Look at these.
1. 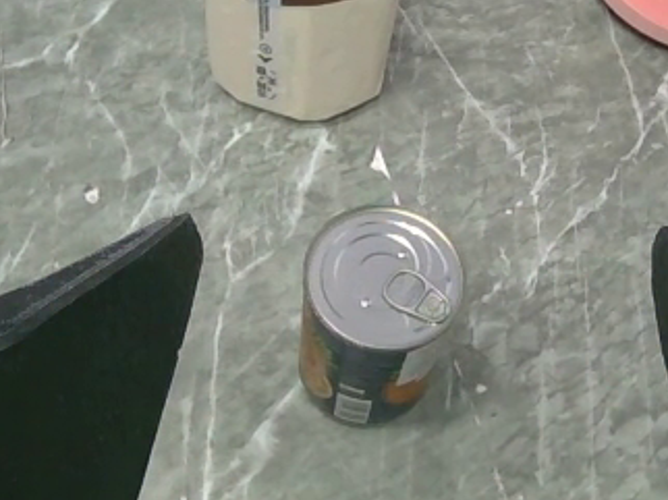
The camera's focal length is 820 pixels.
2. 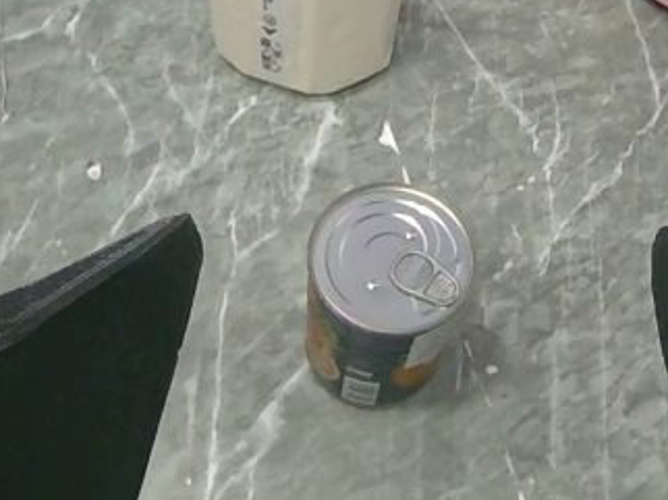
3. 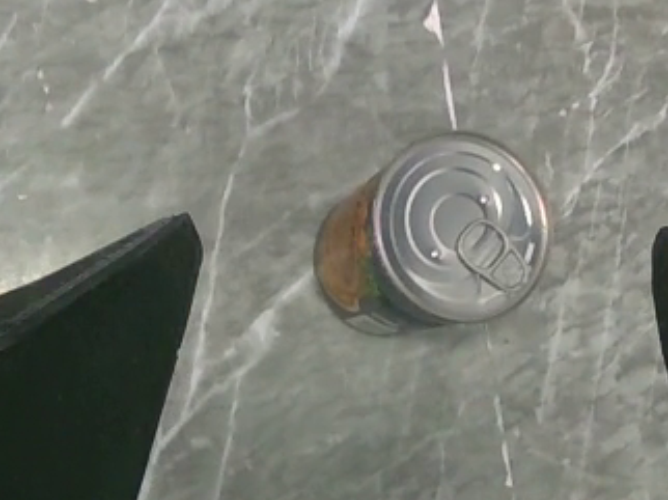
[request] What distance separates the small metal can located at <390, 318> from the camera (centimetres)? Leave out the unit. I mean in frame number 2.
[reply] 34.3
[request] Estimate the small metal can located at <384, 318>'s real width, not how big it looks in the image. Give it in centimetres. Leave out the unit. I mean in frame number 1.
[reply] 6.8
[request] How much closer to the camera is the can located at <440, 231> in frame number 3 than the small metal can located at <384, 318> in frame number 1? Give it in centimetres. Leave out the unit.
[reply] 5.1
